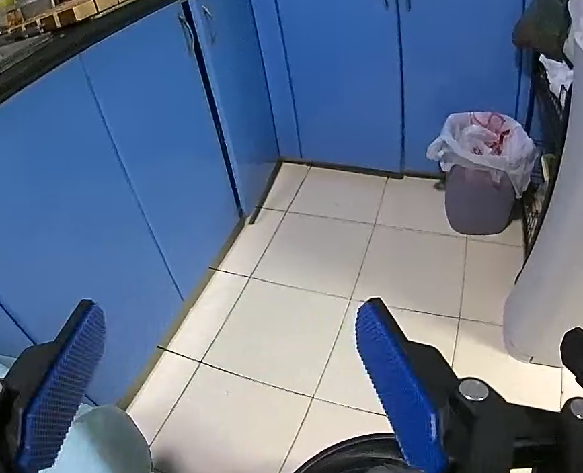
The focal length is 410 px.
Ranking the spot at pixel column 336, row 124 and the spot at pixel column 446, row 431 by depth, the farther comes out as the spot at pixel column 336, row 124.
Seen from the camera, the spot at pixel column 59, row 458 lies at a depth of 25.7 centimetres.
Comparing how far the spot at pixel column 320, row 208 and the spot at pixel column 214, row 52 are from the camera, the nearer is the spot at pixel column 214, row 52.
